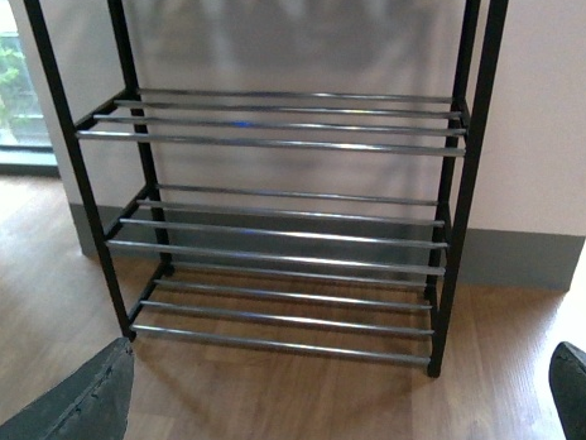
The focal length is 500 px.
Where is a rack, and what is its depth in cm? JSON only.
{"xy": [355, 283], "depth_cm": 94.8}
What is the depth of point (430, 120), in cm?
74.8
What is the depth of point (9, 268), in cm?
102.3
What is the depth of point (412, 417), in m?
0.704
